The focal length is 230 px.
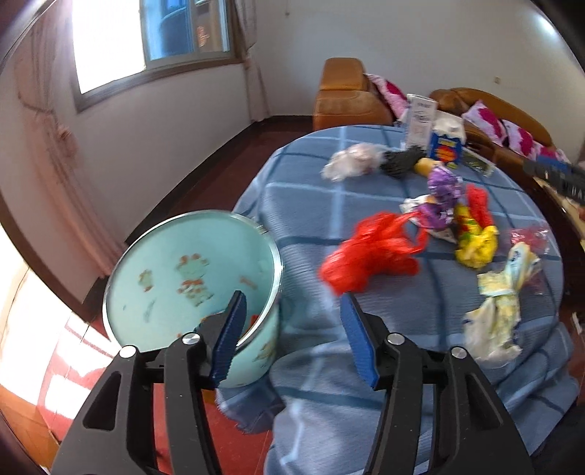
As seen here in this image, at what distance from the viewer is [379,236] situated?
17.7cm

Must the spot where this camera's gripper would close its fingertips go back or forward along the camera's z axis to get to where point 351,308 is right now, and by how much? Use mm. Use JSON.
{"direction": "back", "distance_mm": 32}

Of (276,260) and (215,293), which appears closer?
(276,260)

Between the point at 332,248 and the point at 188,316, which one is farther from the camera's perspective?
the point at 188,316

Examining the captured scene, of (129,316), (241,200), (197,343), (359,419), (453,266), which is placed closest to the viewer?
(197,343)

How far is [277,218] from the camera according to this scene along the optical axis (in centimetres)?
26.4

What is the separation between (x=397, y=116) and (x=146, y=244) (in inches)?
60.29

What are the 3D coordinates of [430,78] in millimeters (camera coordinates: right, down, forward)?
(1553, -1833, 1694)

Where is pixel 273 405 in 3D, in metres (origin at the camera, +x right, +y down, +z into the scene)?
(-0.037, 0.315, 0.343)

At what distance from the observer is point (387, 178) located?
1.112 ft

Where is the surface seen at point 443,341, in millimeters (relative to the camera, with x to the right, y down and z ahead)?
(123, 83, 140)

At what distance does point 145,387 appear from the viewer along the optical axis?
54mm

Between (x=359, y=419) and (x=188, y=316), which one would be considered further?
(x=188, y=316)

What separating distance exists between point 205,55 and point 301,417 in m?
2.238

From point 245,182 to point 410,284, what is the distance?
1.563 metres

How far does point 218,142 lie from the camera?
5.961 feet

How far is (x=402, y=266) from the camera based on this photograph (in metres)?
0.180

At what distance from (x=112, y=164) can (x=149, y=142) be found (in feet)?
1.020

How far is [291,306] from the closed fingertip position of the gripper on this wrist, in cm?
10.7

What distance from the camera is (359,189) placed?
31.2cm

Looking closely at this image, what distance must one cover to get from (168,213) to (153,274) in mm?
1255

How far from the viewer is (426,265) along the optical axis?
0.204 m

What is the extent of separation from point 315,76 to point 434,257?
2617 mm

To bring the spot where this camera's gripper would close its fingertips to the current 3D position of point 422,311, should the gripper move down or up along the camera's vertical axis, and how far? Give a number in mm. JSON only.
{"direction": "down", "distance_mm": 24}

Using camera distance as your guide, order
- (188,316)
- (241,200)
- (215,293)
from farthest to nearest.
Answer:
1. (241,200)
2. (215,293)
3. (188,316)

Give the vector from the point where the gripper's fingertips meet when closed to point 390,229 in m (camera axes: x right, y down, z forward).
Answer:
(0.082, -0.044, 0.045)

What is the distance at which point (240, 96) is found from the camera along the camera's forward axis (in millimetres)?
1962
